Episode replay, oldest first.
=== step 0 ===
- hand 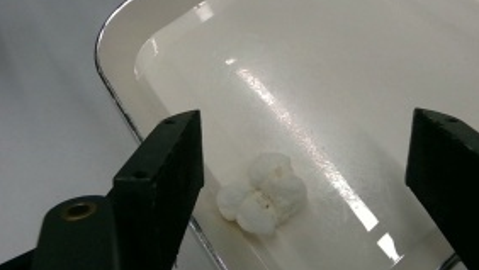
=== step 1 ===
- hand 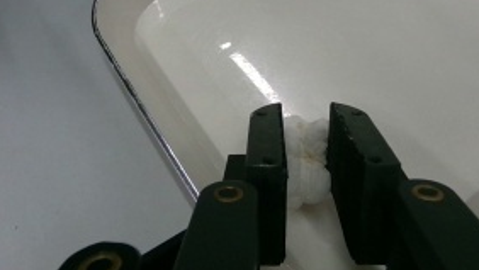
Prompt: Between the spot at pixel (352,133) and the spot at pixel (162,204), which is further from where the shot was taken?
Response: the spot at pixel (162,204)

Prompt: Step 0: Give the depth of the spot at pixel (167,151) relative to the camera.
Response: 0.074 m

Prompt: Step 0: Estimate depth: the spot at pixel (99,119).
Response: 0.157 m

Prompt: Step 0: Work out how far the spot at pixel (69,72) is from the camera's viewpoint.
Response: 0.173 m

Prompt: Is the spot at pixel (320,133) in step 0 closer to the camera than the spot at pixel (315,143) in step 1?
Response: no

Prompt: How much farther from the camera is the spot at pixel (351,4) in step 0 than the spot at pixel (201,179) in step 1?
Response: 0.035 m

